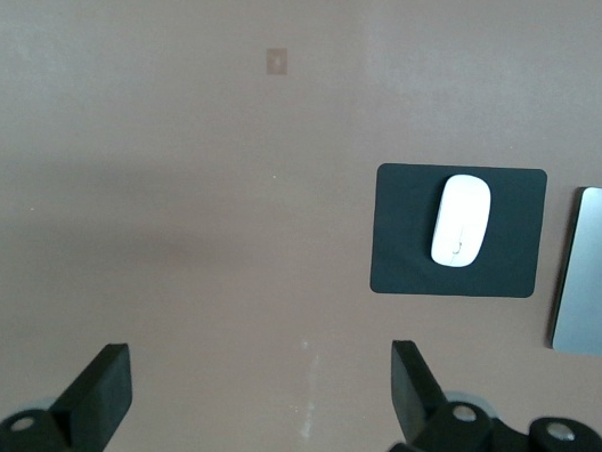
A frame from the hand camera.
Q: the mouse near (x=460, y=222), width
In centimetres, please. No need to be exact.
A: Maybe 6 cm.
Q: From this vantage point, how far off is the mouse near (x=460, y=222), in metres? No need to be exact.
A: Depth: 0.53 m.
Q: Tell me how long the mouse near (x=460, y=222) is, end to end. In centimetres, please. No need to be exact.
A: Around 11 cm long.
